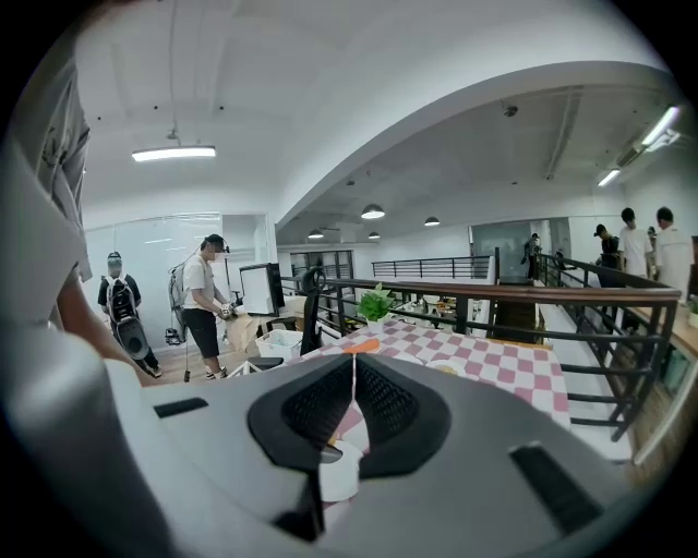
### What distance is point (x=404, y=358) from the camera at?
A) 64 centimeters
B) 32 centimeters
A

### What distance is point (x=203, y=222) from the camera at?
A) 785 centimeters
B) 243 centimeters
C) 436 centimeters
B

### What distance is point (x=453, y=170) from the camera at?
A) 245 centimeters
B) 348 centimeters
B

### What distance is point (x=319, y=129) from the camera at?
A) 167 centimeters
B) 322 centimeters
A

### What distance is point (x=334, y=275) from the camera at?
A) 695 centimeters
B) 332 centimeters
A

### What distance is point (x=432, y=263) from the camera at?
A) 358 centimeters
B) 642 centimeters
B

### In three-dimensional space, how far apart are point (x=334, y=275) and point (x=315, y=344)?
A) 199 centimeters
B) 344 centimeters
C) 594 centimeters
C

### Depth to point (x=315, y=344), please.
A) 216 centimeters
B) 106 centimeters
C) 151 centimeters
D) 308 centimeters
B

